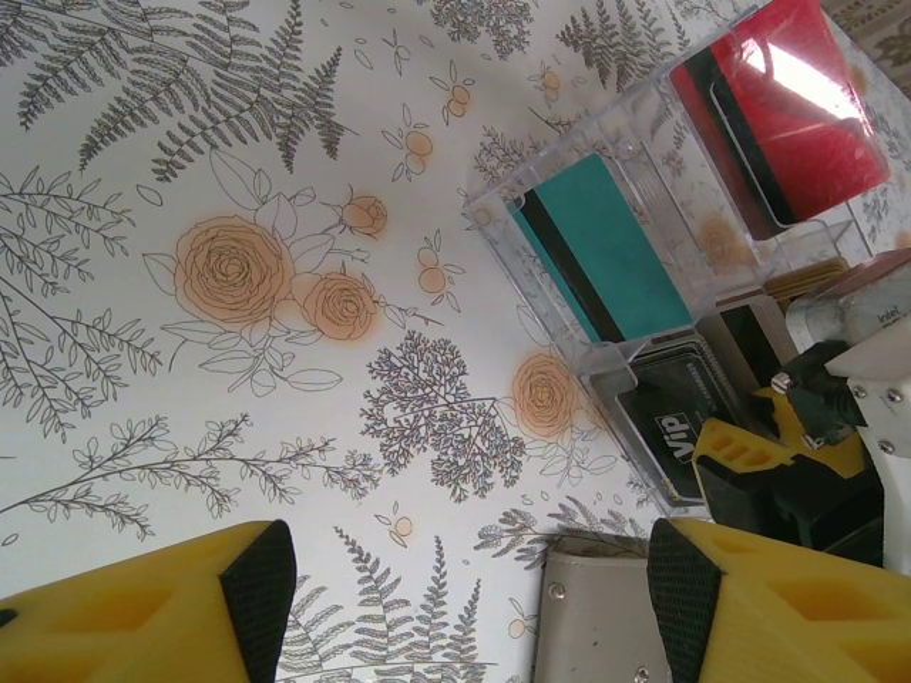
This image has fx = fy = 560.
Q1. Would advancing the gripper 12 cm along its pointing direction leave the fingertips short of the point level with the card holder at (x=599, y=633)?
A1. no

Q2. In the wrist camera image, which vertical direction is the teal credit card from the card holder at (x=599, y=633)? Reply with down or up.
A2. up

Q3. Is the card holder at (x=599, y=633) offset to the left relative to the end effector?
A3. no

Q4. Is the teal credit card located right or left of the gripper in the camera view?
A4. right

